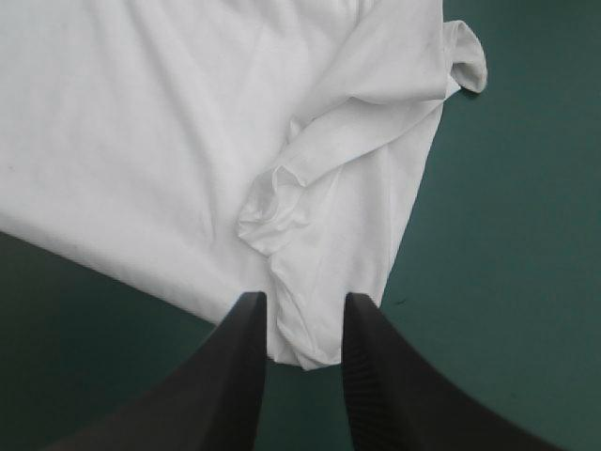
hand lateral shift for the fabric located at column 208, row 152: Left: 6.5 cm.
tool tip to the fabric along axis: 20.9 cm.
